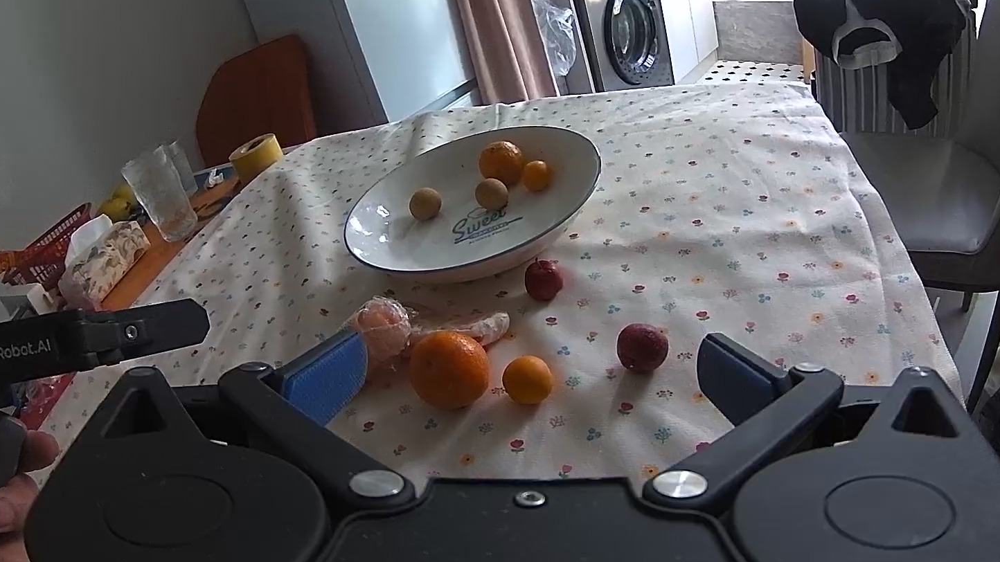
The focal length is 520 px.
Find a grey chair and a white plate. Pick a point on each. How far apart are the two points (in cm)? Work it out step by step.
Grey chair: pixel (964, 169), depth ≈ 72.0 cm
White plate: pixel (390, 250), depth ≈ 39.2 cm
Offset across the image ≈ 94.2 cm
Depth offset = 72.0 - 39.2 = 32.8 cm
Straight-line distance = √(offset across the image² + depth offset²) = √(94.2² + 32.8²) = 99.7 cm
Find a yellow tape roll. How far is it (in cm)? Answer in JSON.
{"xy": [255, 155], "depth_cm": 66.1}
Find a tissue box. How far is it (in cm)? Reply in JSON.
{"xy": [102, 264], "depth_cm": 50.0}
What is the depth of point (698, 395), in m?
0.229
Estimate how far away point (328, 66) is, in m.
1.197
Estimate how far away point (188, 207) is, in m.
0.602
